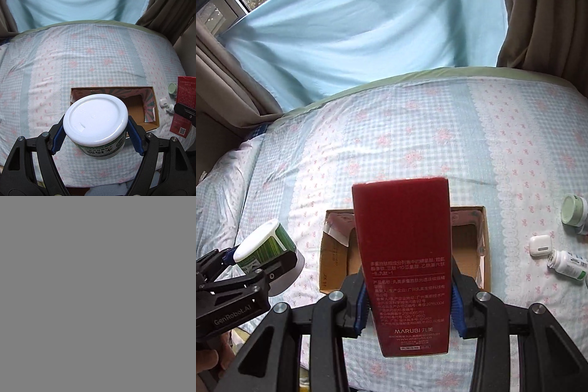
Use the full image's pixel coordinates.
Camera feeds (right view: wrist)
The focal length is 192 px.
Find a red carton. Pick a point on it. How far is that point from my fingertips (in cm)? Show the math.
Where the fingertips would meet: pixel (409, 263), depth ≈ 12.9 cm
Red carton: pixel (408, 263), depth ≈ 8.2 cm
Ahead = object depth - fingertip depth = 8.2 - 12.9 = -4.7 cm
Right of the fingertips ≈ -0.1 cm
Down from the fingertips ≈ -1.3 cm
Total distance = √(ahead² + right² + down²) = √((-4.7)² + (-0.1)² + (-1.3)²) = 4.9 cm
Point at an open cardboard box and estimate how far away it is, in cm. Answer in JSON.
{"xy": [484, 248], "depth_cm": 29.5}
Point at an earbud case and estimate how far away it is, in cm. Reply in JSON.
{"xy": [540, 244], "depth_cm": 33.2}
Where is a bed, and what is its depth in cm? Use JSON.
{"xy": [439, 138], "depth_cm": 47.7}
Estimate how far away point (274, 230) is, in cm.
15.1
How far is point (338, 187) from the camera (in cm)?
51.2
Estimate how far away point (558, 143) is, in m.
0.386
